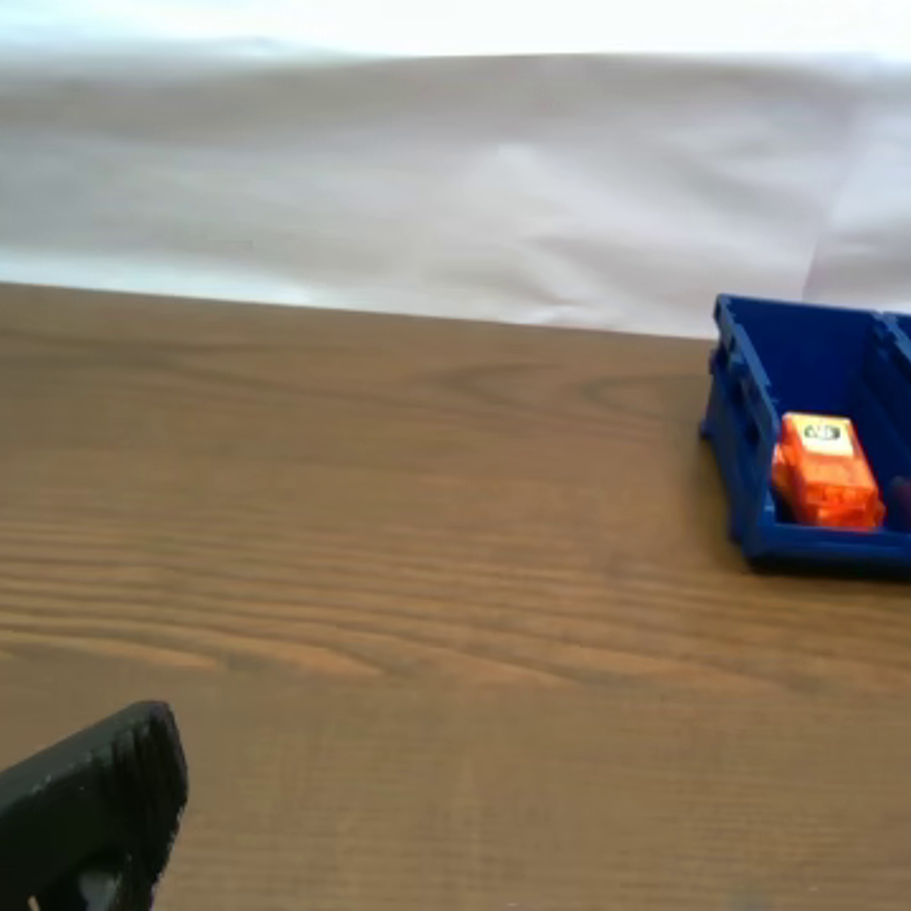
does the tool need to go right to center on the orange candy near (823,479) yes
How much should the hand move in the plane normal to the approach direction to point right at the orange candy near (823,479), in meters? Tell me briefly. It's 0.106 meters to the right and 0.109 meters down.
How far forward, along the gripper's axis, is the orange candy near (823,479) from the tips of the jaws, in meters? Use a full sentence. To be level with the orange candy near (823,479), the gripper must still advance 0.280 meters.
